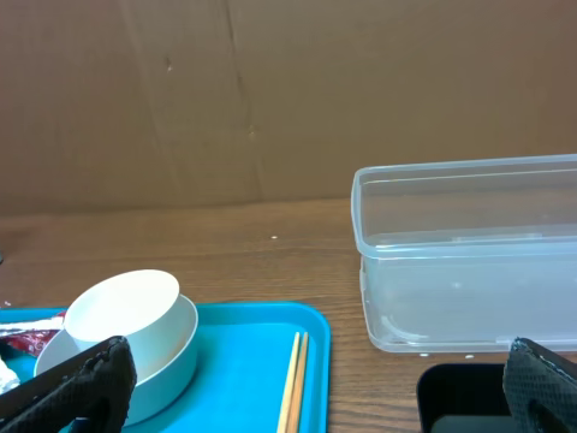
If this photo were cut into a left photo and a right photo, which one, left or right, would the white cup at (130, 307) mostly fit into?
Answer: left
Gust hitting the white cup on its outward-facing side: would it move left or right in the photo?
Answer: right
